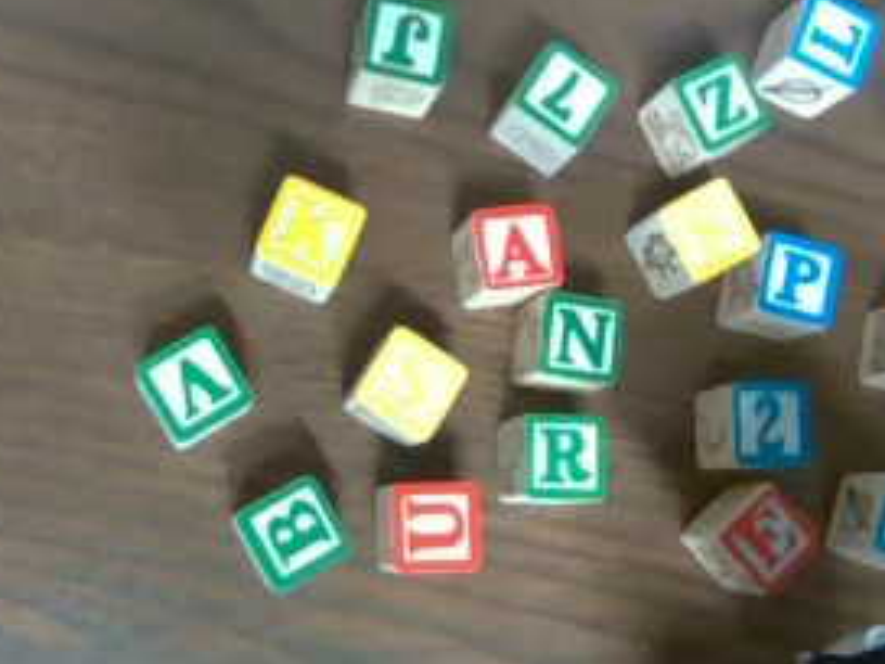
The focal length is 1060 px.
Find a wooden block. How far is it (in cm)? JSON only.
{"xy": [405, 388], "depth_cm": 36.1}
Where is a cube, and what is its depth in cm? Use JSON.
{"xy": [818, 47], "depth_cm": 38.7}
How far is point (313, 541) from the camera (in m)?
0.355
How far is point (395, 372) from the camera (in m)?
0.361
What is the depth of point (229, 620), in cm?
38.0
